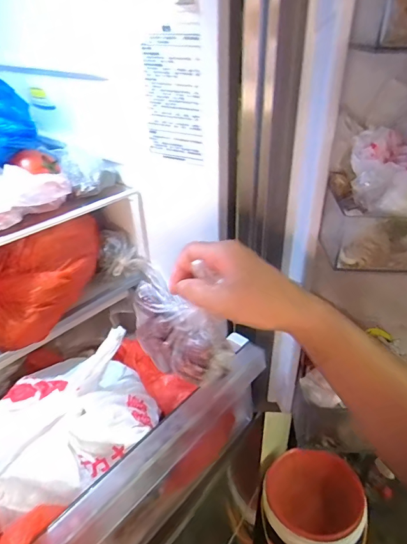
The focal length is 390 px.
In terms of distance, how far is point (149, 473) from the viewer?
37.3 centimetres

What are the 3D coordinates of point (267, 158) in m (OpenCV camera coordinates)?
(0.069, -0.121, 0.411)

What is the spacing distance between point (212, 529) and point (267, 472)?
273 mm

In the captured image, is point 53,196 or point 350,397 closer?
point 350,397

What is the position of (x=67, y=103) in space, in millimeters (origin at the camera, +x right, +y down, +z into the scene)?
(-191, -238, 565)

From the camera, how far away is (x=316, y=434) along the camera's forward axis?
0.498m

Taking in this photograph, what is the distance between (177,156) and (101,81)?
0.425 feet

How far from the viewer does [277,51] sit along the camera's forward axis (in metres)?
0.360

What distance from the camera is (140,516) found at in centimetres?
42.4

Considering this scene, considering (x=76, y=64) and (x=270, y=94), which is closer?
(x=270, y=94)

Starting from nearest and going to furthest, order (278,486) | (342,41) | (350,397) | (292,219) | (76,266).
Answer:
1. (342,41)
2. (350,397)
3. (292,219)
4. (76,266)
5. (278,486)

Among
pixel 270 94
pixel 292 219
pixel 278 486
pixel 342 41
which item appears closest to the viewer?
pixel 342 41

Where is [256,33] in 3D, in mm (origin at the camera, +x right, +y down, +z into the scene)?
(51, -227, 373)

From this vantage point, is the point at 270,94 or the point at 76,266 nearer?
the point at 270,94

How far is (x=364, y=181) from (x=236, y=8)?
21.7 centimetres

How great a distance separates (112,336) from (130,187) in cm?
22.1

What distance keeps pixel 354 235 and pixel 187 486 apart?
0.367 meters

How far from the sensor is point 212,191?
0.481m

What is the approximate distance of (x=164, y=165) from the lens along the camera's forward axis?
502 millimetres

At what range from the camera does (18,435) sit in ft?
1.223

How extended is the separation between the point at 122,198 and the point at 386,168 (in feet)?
1.214

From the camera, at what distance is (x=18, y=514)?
13.64 inches

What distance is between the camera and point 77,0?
44.7 cm
